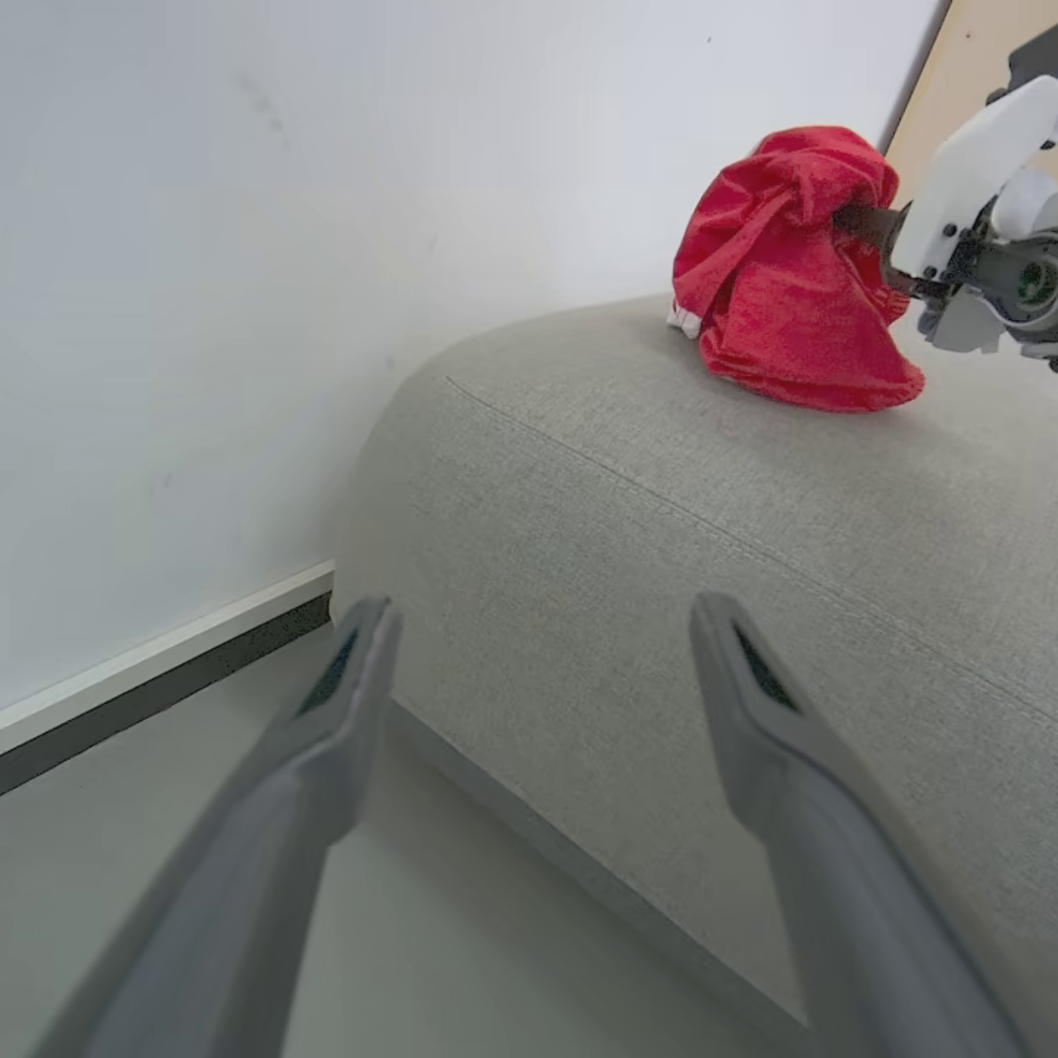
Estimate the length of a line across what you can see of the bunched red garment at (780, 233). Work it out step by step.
True size ≈ 15.9 cm
Opposite edges: (769, 135), (802, 406)
Size in the image = √((802 - 769)² + (406 - 135)²) = 273 px
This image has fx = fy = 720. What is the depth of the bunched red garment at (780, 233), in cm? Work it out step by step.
Depth = focal length · true size / size in the image = 720 · 15.9 / 273 = 41.9 cm
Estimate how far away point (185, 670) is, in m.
0.586
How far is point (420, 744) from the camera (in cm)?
52.1
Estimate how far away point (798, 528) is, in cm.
35.5
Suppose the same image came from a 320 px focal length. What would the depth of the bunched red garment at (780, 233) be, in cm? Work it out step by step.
Depth = focal length · true size / size in the image = 320 · 15.9 / 273 = 18.6 cm
